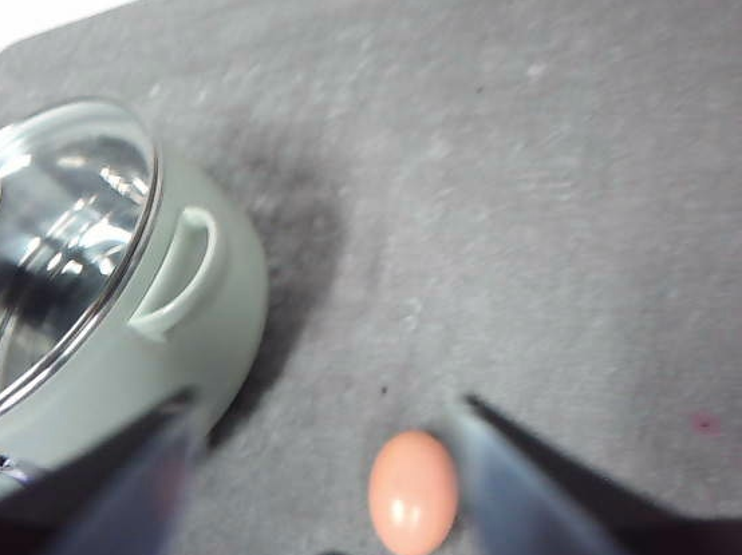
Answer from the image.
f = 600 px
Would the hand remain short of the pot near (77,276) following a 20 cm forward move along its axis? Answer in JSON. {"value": true}
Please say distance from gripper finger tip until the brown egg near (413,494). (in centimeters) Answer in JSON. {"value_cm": 17.0}
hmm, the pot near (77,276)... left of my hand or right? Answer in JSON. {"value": "left"}
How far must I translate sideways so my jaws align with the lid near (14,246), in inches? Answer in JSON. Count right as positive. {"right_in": -8.5}
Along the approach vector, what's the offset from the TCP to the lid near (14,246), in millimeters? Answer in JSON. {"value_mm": 290}
